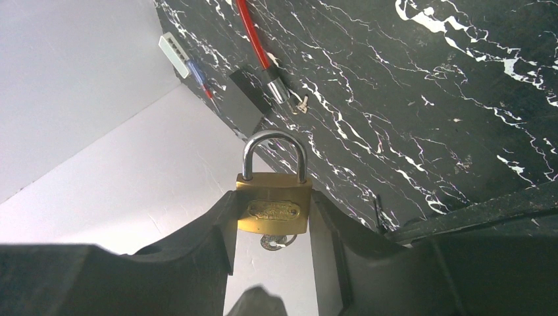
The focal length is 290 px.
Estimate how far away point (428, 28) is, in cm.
25.3
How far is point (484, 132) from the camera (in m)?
0.278
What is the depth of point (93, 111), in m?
0.733
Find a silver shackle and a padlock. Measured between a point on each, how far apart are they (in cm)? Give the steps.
Silver shackle: at (270, 134), depth: about 13.8 cm
Padlock: at (274, 193), depth: about 13.8 cm
Offset in the image plane: about 2.9 cm
Depth offset = 13.8 - 13.8 = 0.0 cm
Distance = sqrt(offset in the image plane^2 + depth offset^2) = sqrt(2.9^2 + 0.0^2) = 2.9 cm
